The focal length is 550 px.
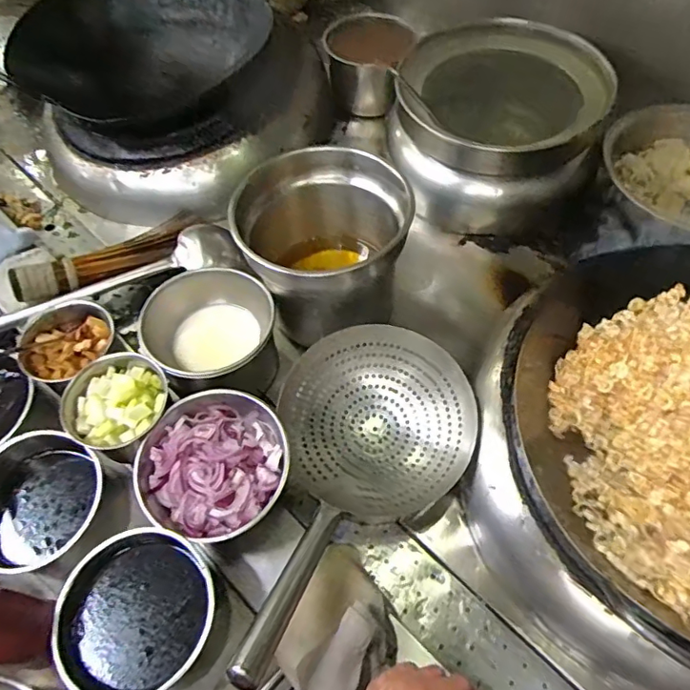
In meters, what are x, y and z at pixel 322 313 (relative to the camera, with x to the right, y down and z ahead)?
(-0.035, -0.050, 0.856)

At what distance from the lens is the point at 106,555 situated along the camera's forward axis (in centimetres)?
58.4

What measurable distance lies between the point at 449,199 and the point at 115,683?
2.696ft

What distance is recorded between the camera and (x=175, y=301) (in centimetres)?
77.1

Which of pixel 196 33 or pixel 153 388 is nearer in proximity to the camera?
pixel 153 388

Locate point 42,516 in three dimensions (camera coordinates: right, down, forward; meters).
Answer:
(-0.353, 0.200, 0.640)

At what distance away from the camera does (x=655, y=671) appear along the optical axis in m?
0.591

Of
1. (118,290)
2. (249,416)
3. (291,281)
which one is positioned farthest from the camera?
(118,290)

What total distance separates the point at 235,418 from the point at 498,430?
320mm

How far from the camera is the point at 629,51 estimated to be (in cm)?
97.2

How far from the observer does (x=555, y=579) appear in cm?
63.7

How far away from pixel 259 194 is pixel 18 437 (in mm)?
429

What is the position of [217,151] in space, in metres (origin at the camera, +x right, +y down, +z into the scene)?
(-0.218, -0.332, 0.938)

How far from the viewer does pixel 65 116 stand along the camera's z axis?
38.36 inches

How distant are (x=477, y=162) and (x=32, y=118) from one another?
37.32 inches

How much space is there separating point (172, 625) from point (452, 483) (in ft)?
1.107

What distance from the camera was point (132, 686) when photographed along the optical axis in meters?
0.528

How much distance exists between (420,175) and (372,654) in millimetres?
763

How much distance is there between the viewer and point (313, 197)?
0.780 meters

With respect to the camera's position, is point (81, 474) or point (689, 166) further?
point (689, 166)

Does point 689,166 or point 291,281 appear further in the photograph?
point 689,166

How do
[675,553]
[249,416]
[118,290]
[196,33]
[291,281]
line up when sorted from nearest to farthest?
[675,553], [249,416], [291,281], [118,290], [196,33]

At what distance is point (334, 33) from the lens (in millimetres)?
1078
